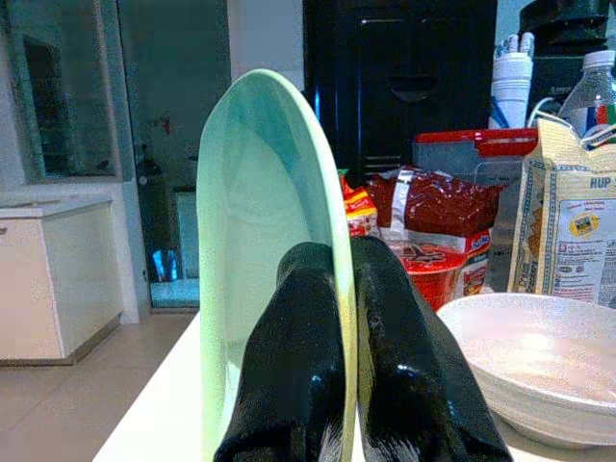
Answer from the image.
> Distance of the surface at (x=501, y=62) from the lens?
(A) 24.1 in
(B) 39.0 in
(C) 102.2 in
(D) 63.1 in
(A)
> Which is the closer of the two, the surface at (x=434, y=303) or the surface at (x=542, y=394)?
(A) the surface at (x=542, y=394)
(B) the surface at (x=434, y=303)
(A)
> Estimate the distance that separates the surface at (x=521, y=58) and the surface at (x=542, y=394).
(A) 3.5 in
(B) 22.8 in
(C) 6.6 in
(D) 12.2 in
(B)
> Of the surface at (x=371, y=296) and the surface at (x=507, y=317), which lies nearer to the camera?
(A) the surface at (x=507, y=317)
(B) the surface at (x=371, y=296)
(B)
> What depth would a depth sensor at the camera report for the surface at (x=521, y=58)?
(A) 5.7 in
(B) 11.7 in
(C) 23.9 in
(C)
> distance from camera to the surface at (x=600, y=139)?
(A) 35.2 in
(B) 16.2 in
(B)
